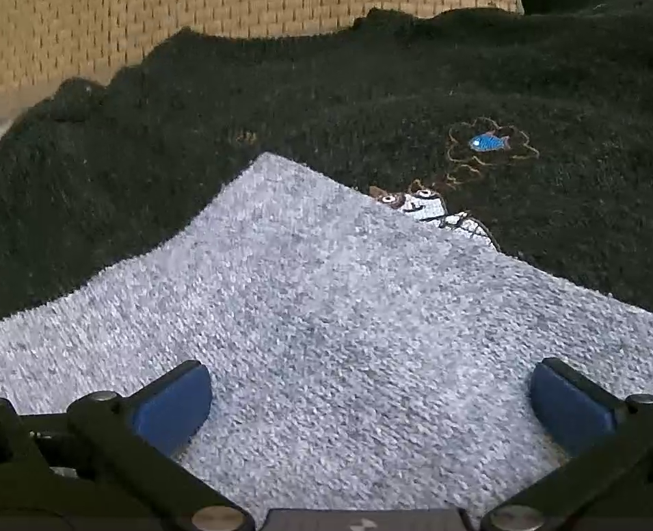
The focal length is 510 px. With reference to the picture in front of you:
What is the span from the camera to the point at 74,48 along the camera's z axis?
43.8cm

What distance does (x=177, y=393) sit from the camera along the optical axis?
0.368 feet

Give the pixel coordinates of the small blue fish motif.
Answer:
(488, 142)

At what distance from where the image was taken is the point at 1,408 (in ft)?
0.286

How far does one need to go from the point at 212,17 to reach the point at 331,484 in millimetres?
456

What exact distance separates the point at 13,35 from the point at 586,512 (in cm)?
58.2

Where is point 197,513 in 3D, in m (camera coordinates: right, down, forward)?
(-0.019, 0.035, 0.065)

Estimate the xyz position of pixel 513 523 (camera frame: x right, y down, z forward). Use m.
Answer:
(0.024, 0.035, 0.059)

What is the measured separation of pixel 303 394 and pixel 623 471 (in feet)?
0.249

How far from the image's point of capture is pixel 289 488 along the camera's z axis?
0.103 m

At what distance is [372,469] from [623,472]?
0.053m

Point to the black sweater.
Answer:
(515,77)

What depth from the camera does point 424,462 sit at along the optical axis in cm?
10.3

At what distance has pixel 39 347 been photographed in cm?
14.0

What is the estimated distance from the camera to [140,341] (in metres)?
0.143

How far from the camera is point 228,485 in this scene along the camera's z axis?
10.5 cm

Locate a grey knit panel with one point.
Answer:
[344,310]
